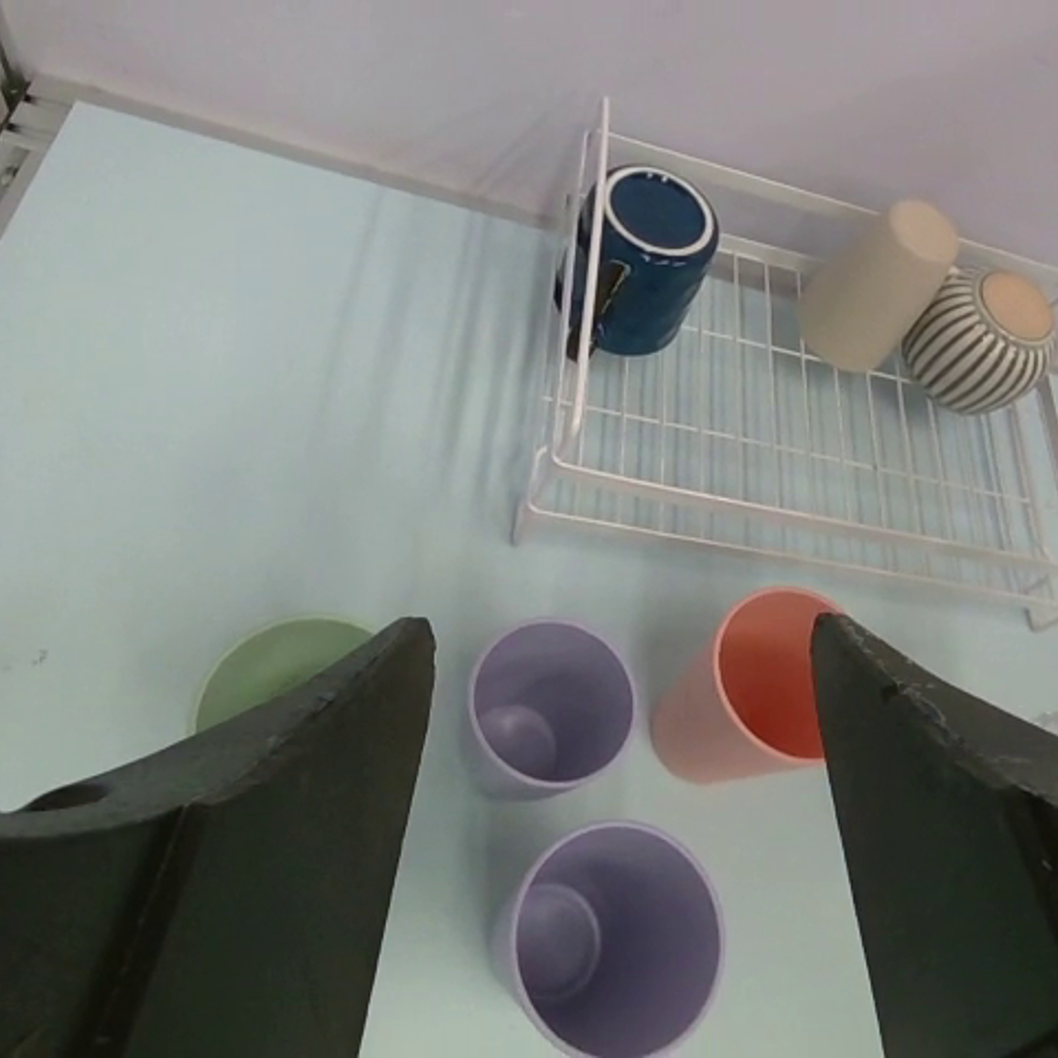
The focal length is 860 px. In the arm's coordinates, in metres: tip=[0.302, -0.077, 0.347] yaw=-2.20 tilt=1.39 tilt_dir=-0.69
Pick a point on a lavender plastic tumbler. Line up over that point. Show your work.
Lavender plastic tumbler: at (552, 704)
Spot straight below the gripper: (426, 878)
Error right in the picture ≈ 0.057 m
Error up in the picture ≈ 0.088 m
Picture right, in the arm's axes = (cos(yaw), sin(yaw)) = (cos(-2.20), sin(-2.20)) = (-0.589, -0.808)
Picture up, in the arm's axes = (-sin(yaw), cos(yaw)) = (0.808, -0.589)
Move = error right × picture right + error up × picture up = 0.057 × (-0.589, -0.808) + 0.088 × (0.808, -0.589) = (0.038, -0.098) m
Target = tip + move = (0.302, -0.077) + (0.038, -0.098) = (0.340, -0.175) m
Length of the move = √(0.038² + (-0.098)²) = 0.105 m
Lined up already (within 0.02 m)? 0.105 ≥ 0.02, so no
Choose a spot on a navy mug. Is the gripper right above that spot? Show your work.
Navy mug: at (660, 221)
Spot straight below the gripper: (426, 878)
Error right in the picture ≈ 0.085 m
Error up in the picture ≈ 0.350 m
Picture right, in the arm's axes = (cos(yaw), sin(yaw)) = (cos(-2.20), sin(-2.20)) = (-0.589, -0.808)
Picture up, in the arm's axes = (-sin(yaw), cos(yaw)) = (0.808, -0.589)
Move = error right × picture right + error up × picture up = 0.085 × (-0.589, -0.808) + 0.350 × (0.808, -0.589) = (0.233, -0.275) m
Target = tip + move = (0.302, -0.077) + (0.233, -0.275) = (0.535, -0.352) m
Length of the move = √(0.233² + (-0.275)²) = 0.360 m
Lined up (within 0.02 m)? 0.360 ≥ 0.02, so no
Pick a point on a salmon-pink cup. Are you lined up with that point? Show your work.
Salmon-pink cup: at (759, 662)
Spot straight below the gripper: (426, 878)
Error right in the picture ≈ 0.163 m
Error up in the picture ≈ 0.110 m
Picture right, in the arm's axes = (cos(yaw), sin(yaw)) = (cos(-2.20), sin(-2.20)) = (-0.589, -0.808)
Picture up, in the arm's axes = (-sin(yaw), cos(yaw)) = (0.808, -0.589)
Move = error right × picture right + error up × picture up = 0.163 × (-0.589, -0.808) + 0.110 × (0.808, -0.589) = (-0.007, -0.196) m
Target = tip + move = (0.302, -0.077) + (-0.007, -0.196) = (0.295, -0.273) m
Length of the move = √((-0.007)² + (-0.196)²) = 0.196 m
Lined up (within 0.02 m)? 0.196 ≥ 0.02, so no
